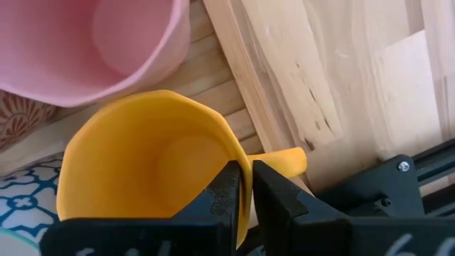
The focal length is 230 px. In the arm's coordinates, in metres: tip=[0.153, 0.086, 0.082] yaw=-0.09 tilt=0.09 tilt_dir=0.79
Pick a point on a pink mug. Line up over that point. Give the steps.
Pink mug: at (93, 43)
Going straight down, the gripper lands at: (231, 118)
Error right in the image ≈ -0.104 m
Error up in the image ≈ 0.062 m
Image right, in the arm's axes = (cos(yaw), sin(yaw)) = (cos(-0.09), sin(-0.09)) = (0.996, -0.090)
Image up, in the arm's axes = (-sin(yaw), cos(yaw)) = (0.090, 0.996)
Move = error right * image right + error up * image up = -0.104 * (0.996, -0.090) + 0.062 * (0.090, 0.996) = (-0.098, 0.071) m
New position = tip + move = (0.153, 0.086) + (-0.098, 0.071) = (0.055, 0.157) m
Length of the move = sqrt((-0.098)^2 + 0.071^2) = 0.121 m
Lined up to begin with (within 0.02 m)? 0.121 >= 0.02, so no
